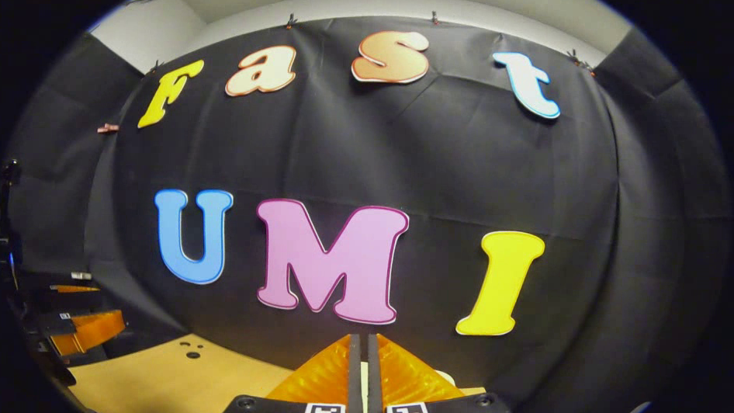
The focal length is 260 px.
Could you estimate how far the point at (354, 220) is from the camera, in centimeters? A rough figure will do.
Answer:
51 cm
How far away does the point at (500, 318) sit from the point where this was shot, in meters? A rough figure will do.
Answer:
0.45 m
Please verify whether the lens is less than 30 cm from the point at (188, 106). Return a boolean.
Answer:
False
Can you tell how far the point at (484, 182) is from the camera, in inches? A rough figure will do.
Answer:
19 in
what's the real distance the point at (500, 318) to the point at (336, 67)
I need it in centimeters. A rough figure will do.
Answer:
79 cm
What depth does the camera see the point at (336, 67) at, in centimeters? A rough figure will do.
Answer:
54 cm
